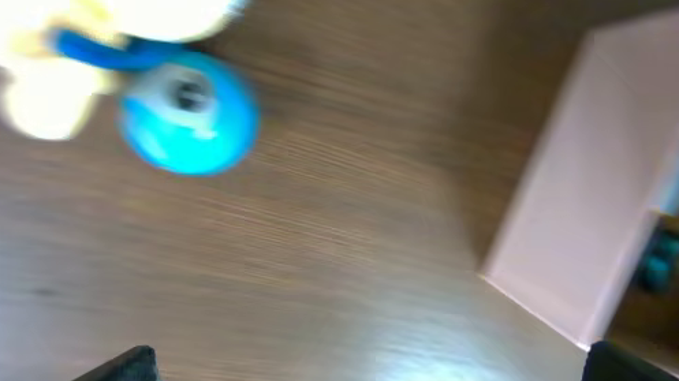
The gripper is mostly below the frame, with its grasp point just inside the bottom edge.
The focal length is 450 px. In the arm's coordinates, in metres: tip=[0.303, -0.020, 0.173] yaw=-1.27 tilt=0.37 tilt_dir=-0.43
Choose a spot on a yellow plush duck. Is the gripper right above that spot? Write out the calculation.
Yellow plush duck: at (164, 3)
Going straight down, the gripper lands at: (299, 212)
Gap right in the picture ≈ -0.056 m
Gap up in the picture ≈ 0.098 m
Picture right, in the arm's axes = (cos(yaw), sin(yaw)) = (cos(-1.27), sin(-1.27)) = (0.296, -0.955)
Picture up, in the arm's axes = (-sin(yaw), cos(yaw)) = (0.955, 0.296)
Move = gap right × picture right + gap up × picture up = -0.056 × (0.296, -0.955) + 0.098 × (0.955, 0.296) = (0.077, 0.082) m
Goal = tip + move = (0.303, -0.020) + (0.077, 0.082) = (0.380, 0.062) m
Length of the move = √(0.077² + 0.082²) = 0.112 m
Lined up (within 0.02 m)? 0.112 ≥ 0.02, so no
